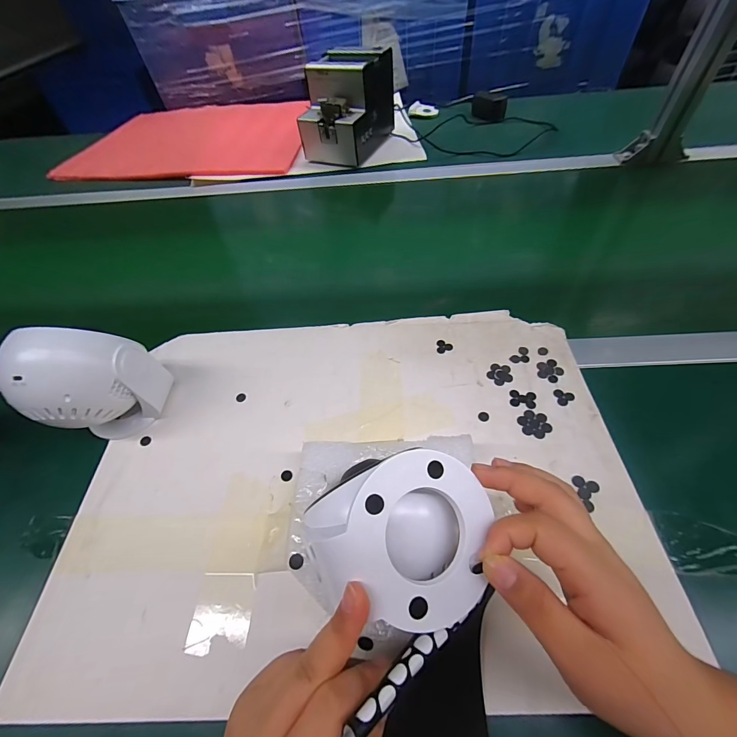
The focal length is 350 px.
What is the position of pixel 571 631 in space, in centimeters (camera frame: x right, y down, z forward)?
(9.2, 11.9, 15.6)

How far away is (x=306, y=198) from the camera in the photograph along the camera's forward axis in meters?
1.178

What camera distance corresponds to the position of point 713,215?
0.958 meters

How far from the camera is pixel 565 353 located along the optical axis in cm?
37.8

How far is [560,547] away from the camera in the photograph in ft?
0.553

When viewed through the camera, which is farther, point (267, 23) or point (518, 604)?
point (267, 23)

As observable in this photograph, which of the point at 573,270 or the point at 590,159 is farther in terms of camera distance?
the point at 573,270

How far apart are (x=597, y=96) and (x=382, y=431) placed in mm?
1062

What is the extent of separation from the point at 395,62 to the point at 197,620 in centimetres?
117.4

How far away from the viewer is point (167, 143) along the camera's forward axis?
0.822 meters

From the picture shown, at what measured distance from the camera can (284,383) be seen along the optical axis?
389mm

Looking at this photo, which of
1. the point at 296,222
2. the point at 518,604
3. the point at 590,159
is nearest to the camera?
the point at 518,604

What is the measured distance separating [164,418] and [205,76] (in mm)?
1000

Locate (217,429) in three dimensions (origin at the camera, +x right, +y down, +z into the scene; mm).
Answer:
(-157, 64, 362)

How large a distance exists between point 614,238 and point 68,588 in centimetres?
101.5

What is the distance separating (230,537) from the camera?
0.297 m

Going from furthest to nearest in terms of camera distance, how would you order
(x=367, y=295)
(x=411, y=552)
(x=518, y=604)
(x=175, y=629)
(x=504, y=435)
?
(x=367, y=295) > (x=504, y=435) > (x=175, y=629) > (x=411, y=552) > (x=518, y=604)

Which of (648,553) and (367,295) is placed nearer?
(648,553)

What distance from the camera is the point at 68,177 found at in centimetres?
74.6

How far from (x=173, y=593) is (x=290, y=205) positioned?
118.0 centimetres

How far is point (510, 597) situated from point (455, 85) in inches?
45.98

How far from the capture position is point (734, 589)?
0.830ft

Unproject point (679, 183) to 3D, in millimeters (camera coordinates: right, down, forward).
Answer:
(907, -540, 1010)
